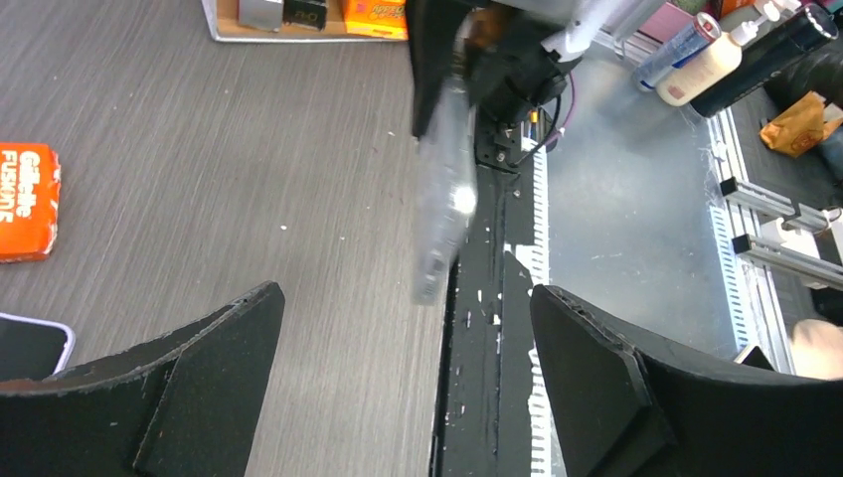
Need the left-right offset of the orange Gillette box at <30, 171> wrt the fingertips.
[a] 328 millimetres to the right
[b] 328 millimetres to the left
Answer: b
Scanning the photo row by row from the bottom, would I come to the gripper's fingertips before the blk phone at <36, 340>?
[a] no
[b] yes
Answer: a
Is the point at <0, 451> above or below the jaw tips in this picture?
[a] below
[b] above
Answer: a
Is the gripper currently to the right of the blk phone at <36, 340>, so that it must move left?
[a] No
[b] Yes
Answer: b
